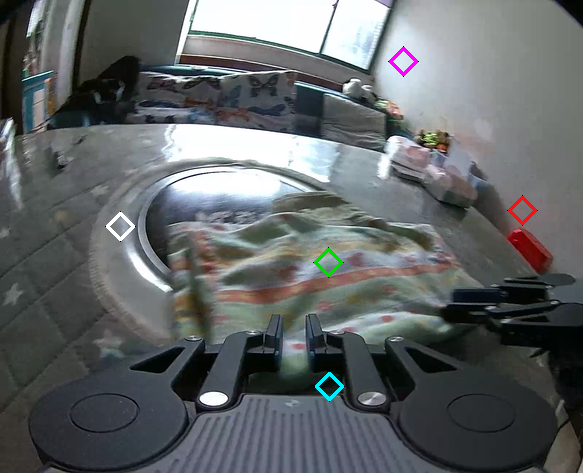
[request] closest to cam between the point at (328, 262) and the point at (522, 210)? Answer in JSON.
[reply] {"result": "point at (328, 262)"}
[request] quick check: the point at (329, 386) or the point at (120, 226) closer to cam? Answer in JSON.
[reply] {"result": "point at (329, 386)"}
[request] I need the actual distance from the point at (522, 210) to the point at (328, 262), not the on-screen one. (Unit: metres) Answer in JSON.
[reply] {"result_m": 1.91}
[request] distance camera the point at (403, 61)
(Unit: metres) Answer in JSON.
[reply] {"result_m": 2.12}
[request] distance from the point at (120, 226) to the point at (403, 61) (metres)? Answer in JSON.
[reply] {"result_m": 3.06}
